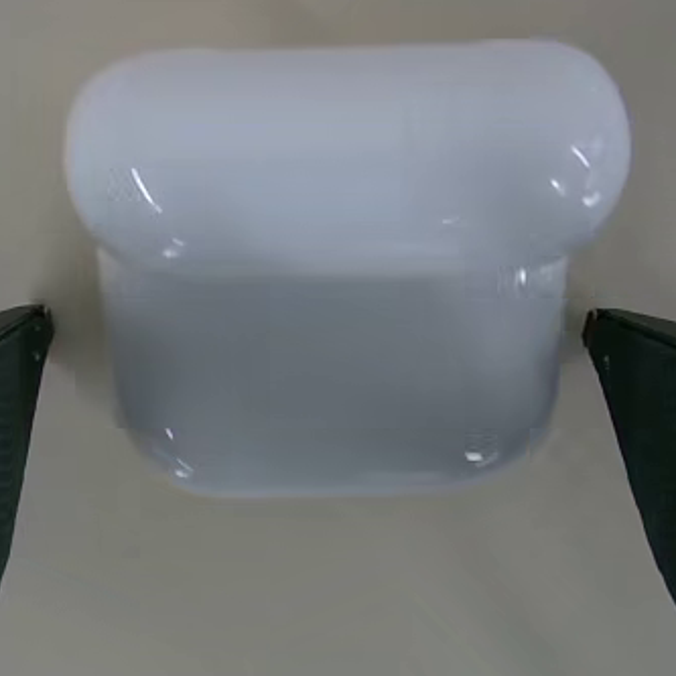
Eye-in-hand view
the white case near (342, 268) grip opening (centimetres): 4.8
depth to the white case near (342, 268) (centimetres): 7.6
